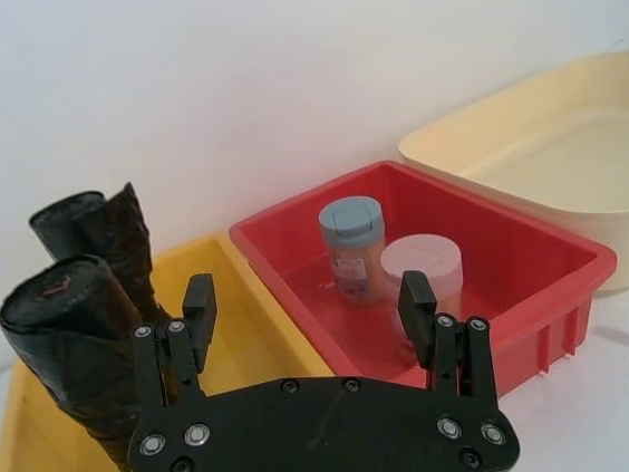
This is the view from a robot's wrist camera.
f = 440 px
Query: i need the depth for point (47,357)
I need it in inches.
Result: 6.6 inches.
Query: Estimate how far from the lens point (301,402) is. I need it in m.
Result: 0.117 metres.
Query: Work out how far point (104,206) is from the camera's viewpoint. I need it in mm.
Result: 241 millimetres.
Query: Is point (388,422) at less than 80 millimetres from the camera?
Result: No.
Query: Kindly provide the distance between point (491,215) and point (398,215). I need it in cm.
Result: 12.7 centimetres.
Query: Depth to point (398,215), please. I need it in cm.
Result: 43.7 centimetres.
